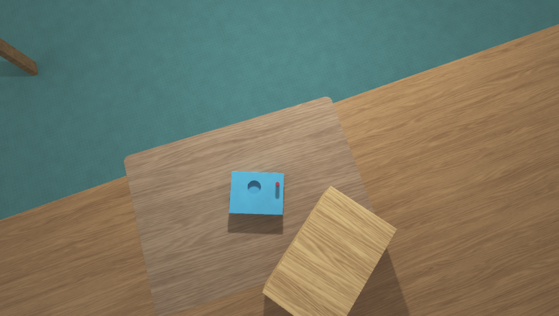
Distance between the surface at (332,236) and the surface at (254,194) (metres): 0.211
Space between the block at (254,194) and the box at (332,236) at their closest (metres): 0.053
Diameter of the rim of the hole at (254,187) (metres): 0.033
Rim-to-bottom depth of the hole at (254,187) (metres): 0.010
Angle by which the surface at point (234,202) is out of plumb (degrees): 90
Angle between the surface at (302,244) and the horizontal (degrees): 0
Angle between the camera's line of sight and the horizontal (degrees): 77
